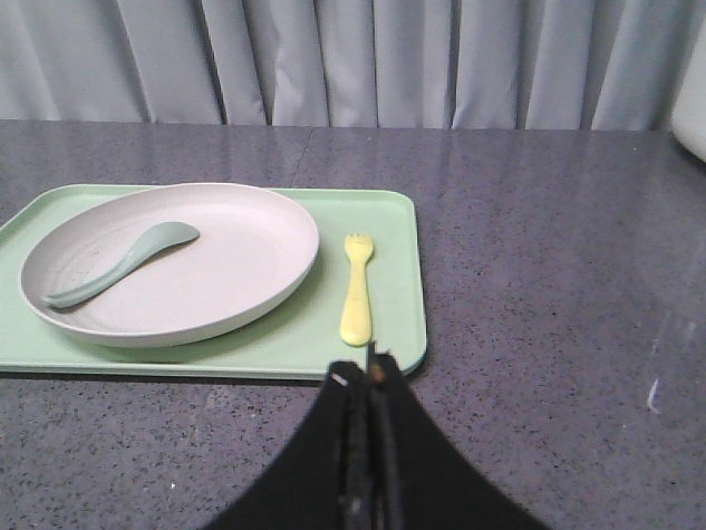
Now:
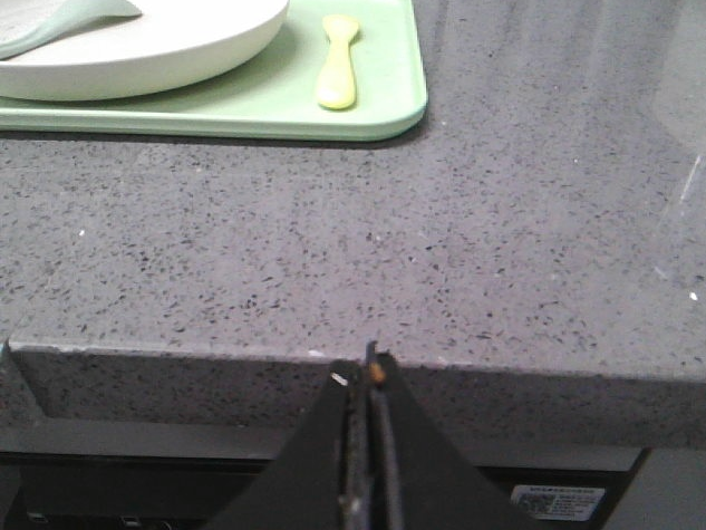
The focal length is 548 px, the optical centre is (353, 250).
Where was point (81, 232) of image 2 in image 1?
[172, 486]
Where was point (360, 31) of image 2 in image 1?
[374, 250]
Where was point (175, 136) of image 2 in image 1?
[234, 378]
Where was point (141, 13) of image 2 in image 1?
[199, 234]
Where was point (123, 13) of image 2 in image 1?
[186, 239]
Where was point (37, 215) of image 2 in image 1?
[137, 467]
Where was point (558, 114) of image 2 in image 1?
[531, 346]
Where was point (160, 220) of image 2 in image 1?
[227, 472]
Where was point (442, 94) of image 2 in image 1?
[439, 322]
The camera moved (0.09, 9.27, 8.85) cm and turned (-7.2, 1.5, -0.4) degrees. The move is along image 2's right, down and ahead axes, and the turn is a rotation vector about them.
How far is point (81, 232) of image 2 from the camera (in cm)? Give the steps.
Same point in image 1: (172, 486)
Lens distortion: small
Corrected for the turn = (172, 486) rotated by (7.2, -1.5, 0.4) degrees = (163, 409)
Disparity in y = 409 − 232 = 177 px
Pixels from centre = 409 − 250 = 159 px
Depth = (focal length × move down − pixels from centre × move ahead) ÷ disparity = (548 × 9.27 − 159 × 8.85) ÷ 177 = (5079.96 − 1407.15) ÷ 177 = 3672.81 ÷ 177 = 20.8 cm
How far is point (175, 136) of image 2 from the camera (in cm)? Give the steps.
Same point in image 1: (234, 378)
Lens distortion: small
Corrected for the turn = (234, 378) rotated by (7.2, -1.5, 0.4) degrees = (221, 307)
Disparity in y = 307 − 136 = 171 px
Pixels from centre = 307 − 250 = 57 px
Depth = (focal length × move down − pixels from centre × move ahead) ÷ disparity = (548 × 9.27 − 57 × 8.85) ÷ 171 = (5079.96 − 504.45) ÷ 171 = 4575.51 ÷ 171 = 26.8 cm
